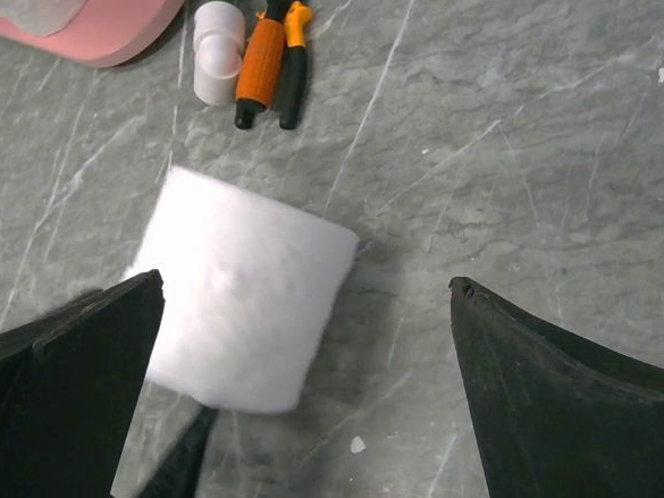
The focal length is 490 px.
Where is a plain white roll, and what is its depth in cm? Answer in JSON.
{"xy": [250, 256], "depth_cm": 23.5}
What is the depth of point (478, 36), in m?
0.31
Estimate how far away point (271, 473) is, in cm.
31.1
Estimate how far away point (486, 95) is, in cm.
29.7
